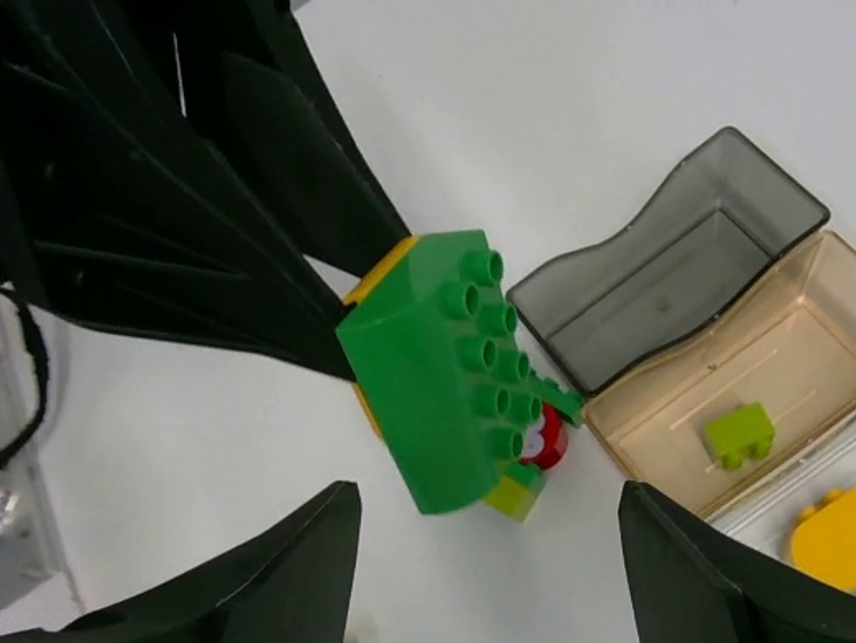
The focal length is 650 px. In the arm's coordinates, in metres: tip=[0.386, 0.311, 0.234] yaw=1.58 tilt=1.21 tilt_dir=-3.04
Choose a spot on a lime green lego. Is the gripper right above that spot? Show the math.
Lime green lego: at (744, 431)
Spot straight below the gripper: (600, 580)
Gap right in the image ≈ 0.084 m
Gap up in the image ≈ 0.071 m
Image right, in the arm's axes = (cos(yaw), sin(yaw)) = (cos(1.58), sin(1.58)) = (-0.009, 1.000)
Image up, in the arm's axes = (-sin(yaw), cos(yaw)) = (-1.000, -0.009)
Move = gap right · image right + gap up · image up = 0.084 · (-0.009, 1.000) + 0.071 · (-1.000, -0.009) = (-0.072, 0.083) m
New position = tip + move = (0.386, 0.311) + (-0.072, 0.083) = (0.314, 0.394) m
Length of the move = √((-0.072)² + 0.083²) = 0.110 m
Lined up (within 0.02 m)? 0.110 ≥ 0.02, so no
